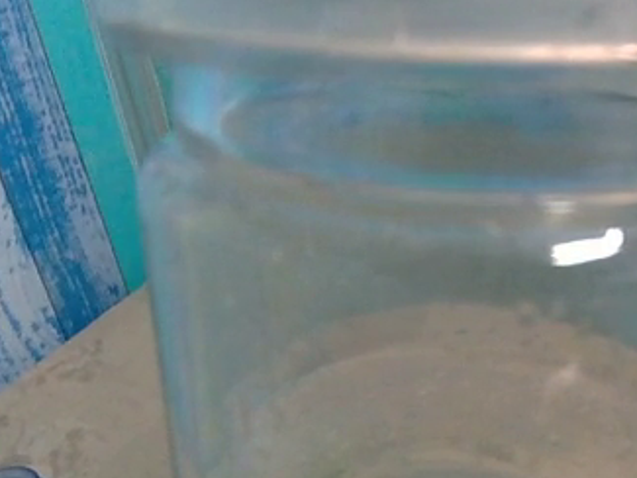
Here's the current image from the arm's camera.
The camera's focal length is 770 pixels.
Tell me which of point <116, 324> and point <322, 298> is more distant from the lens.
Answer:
Point <116, 324>
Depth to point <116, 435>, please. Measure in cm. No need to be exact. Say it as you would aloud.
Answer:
Sixty centimetres
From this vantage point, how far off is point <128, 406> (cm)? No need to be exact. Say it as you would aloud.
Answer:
Sixty-four centimetres
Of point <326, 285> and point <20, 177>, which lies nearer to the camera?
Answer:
Point <326, 285>
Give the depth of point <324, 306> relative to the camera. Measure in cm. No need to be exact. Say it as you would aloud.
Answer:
Twenty-four centimetres
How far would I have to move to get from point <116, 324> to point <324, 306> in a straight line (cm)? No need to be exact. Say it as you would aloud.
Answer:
Fifty-eight centimetres
